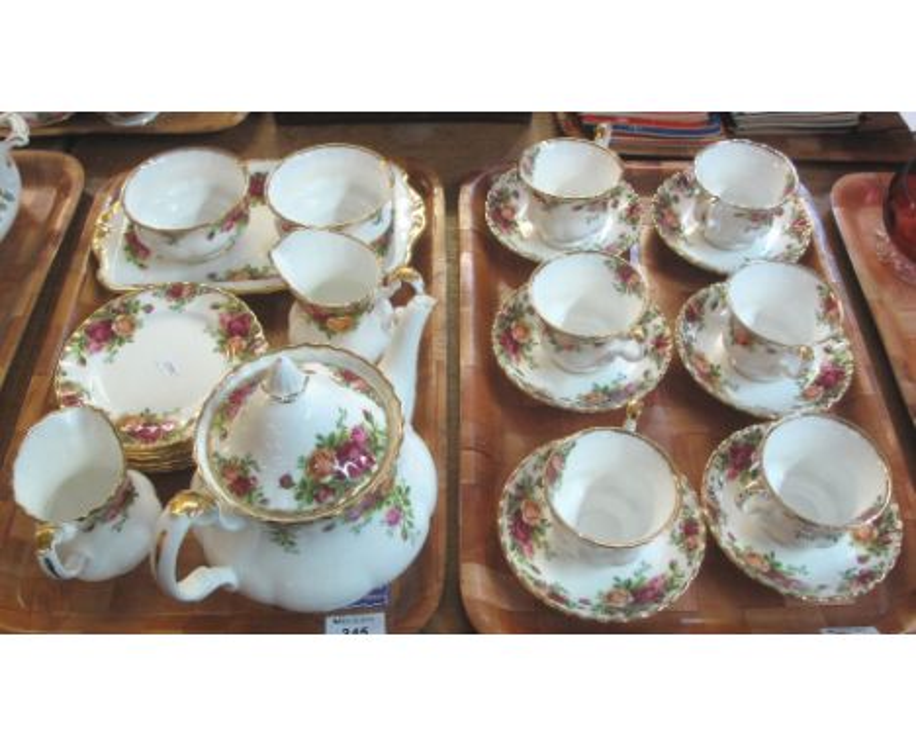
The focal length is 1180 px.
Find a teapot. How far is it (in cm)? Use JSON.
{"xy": [308, 478], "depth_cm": 70.1}
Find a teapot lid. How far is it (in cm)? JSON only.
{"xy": [300, 433], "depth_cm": 69.7}
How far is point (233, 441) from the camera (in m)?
0.708
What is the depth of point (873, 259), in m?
1.014
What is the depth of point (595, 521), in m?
0.850
